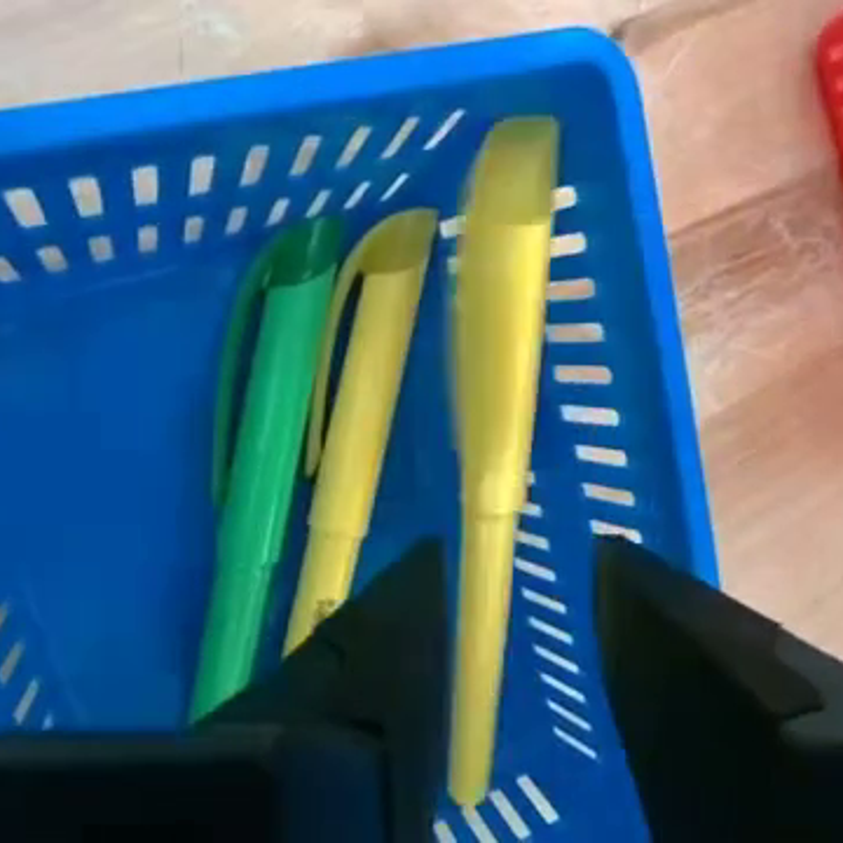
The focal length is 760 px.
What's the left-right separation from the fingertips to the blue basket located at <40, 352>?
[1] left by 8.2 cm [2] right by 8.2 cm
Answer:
1
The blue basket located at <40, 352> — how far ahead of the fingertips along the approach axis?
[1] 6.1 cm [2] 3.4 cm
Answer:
2
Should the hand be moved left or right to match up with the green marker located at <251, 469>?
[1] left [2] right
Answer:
1
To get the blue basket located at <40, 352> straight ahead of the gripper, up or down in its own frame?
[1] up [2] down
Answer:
1
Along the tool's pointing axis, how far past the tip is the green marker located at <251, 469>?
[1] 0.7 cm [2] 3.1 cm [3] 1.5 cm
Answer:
2
